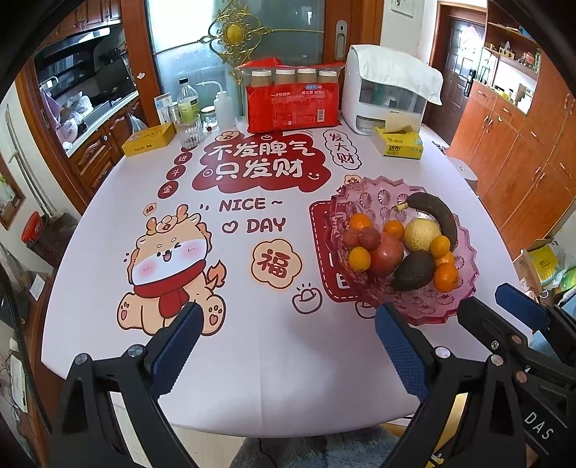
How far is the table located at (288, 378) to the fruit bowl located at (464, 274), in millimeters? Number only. 317
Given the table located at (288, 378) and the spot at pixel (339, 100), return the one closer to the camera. table located at (288, 378)
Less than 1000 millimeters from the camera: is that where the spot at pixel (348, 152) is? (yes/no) Yes.
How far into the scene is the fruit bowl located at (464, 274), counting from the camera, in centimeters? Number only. 27.4
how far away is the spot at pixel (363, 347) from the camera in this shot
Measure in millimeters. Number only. 275
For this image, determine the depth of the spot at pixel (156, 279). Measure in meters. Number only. 0.334
